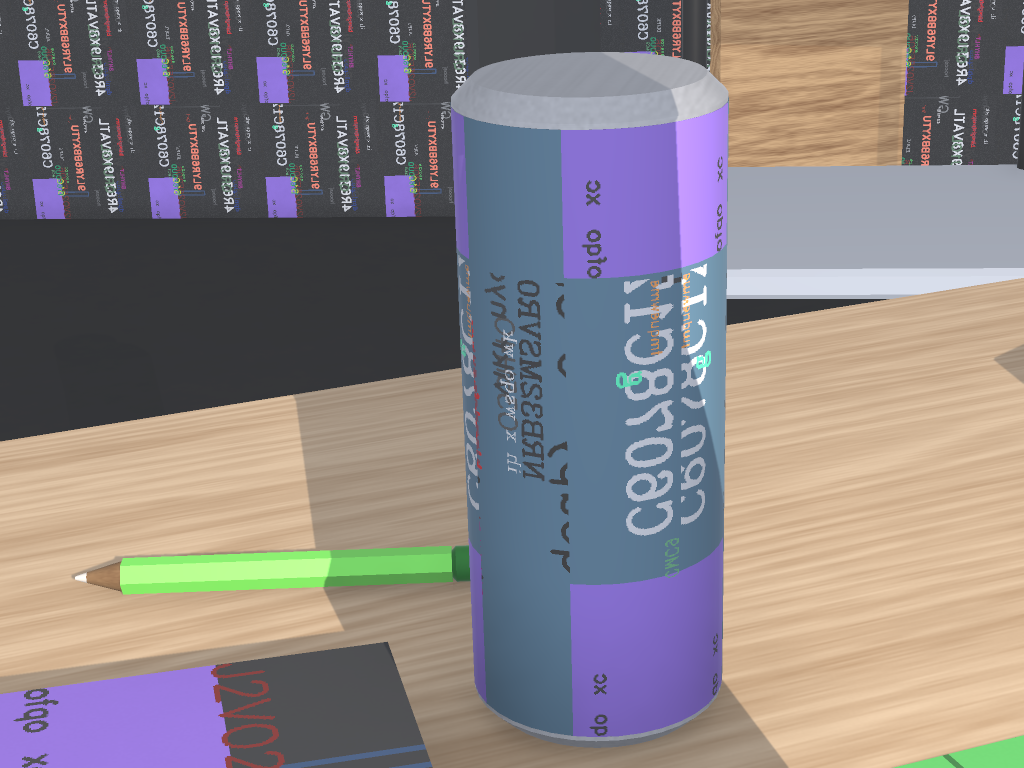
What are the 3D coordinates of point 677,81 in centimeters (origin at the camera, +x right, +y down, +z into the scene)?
(3.1, -5.6, 34.2)

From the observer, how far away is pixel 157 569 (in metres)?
0.446

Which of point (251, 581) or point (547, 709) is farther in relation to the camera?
point (251, 581)

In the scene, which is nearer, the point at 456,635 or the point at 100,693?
the point at 100,693

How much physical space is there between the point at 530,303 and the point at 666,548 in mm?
57

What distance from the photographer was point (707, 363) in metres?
0.356

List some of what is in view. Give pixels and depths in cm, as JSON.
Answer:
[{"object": "pencil", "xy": [284, 570], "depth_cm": 44.6}]

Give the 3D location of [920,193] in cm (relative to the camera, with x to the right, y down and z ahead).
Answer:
(44.4, -20.7, 201.1)

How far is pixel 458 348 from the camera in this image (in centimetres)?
297.6

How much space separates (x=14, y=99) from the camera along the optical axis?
3729 mm

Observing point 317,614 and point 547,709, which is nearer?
point 547,709

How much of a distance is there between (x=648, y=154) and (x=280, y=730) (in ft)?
0.424

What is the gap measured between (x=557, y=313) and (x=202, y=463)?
0.211m

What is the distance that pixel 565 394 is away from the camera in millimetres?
347

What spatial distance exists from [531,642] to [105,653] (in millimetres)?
110

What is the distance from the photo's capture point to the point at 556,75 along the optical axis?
1.152 feet

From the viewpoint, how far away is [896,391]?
1.850ft

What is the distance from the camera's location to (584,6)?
3556 mm
